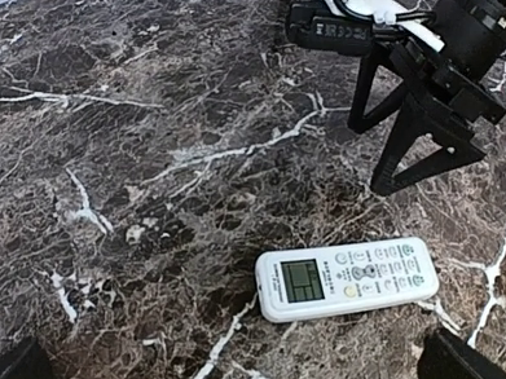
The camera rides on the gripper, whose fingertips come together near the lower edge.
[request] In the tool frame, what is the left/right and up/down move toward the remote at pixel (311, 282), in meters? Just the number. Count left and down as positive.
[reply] (-0.052, 0.119)
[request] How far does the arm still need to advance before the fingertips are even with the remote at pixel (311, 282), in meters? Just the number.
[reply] 0.151
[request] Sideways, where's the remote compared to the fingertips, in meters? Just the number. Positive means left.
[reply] -0.052
